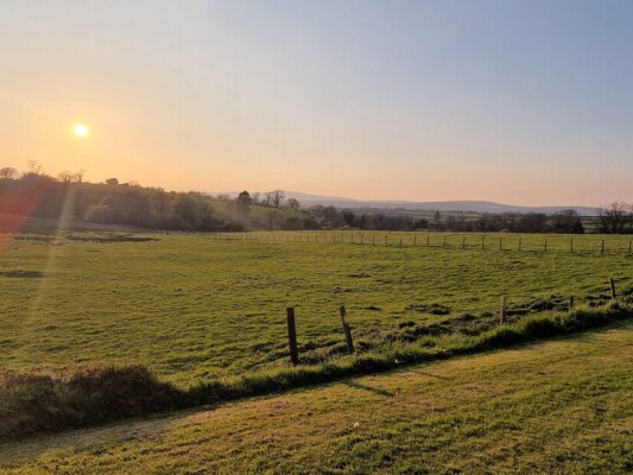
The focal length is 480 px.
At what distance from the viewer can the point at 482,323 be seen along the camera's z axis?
20841mm

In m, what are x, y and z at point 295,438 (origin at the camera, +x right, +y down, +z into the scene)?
(-0.36, 3.41, 8.17)

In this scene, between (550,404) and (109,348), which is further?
(109,348)

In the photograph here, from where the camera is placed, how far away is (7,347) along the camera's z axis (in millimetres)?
20977

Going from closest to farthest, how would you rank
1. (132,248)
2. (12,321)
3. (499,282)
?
(12,321), (499,282), (132,248)

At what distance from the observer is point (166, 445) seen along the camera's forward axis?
8129mm

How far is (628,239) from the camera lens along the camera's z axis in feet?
206

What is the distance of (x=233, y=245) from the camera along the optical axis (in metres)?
79.4

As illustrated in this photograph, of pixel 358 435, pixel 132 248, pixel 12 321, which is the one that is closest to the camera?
pixel 358 435

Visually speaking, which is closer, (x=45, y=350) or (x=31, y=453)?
(x=31, y=453)

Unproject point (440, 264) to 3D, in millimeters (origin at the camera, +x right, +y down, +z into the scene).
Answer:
(12084, 2628, 47055)

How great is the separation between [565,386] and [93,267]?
48181 mm

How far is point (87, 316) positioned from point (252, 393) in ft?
63.5

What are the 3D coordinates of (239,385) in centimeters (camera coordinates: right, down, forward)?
(-193, 371, 1210)

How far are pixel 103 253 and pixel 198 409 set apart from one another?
5826 cm

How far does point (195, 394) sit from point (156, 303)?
2138 cm

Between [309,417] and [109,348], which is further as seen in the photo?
[109,348]

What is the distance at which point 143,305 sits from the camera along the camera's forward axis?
30.7 meters

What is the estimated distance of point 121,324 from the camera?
2535 cm

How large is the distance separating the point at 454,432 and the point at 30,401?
27.3 ft

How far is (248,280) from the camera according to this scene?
4125cm

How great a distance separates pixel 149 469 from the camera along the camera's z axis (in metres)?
7.32

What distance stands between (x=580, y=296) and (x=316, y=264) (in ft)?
90.9
